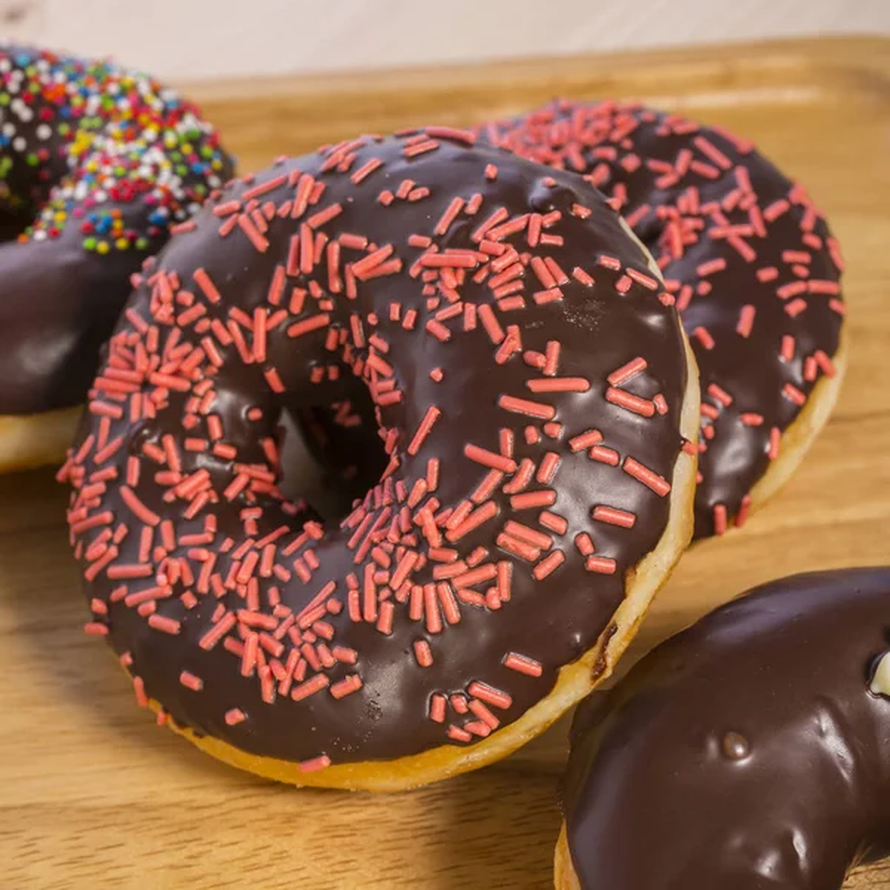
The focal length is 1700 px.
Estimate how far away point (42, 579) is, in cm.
26.9
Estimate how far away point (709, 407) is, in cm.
24.7
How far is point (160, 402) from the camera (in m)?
0.244
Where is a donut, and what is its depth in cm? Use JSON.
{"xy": [453, 497], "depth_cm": 22.1}
